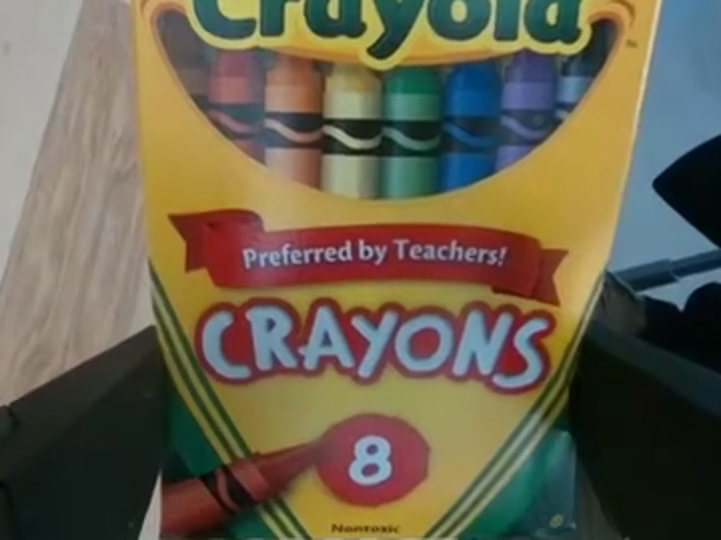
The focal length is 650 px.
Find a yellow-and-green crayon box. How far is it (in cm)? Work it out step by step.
Position in the image: (395, 53)
Opposite edges: (147, 218), (614, 233)
Span in the image = √((614 − 147)² + (233 − 218)²) = 467 px
Real span ≈ 6.5 cm
Distance from the camera = focal length × real span ÷ span in the image = 650 × 6.5 ÷ 467 = 9.0 cm
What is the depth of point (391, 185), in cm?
8.7
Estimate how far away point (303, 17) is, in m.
0.082
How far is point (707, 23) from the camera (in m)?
3.244
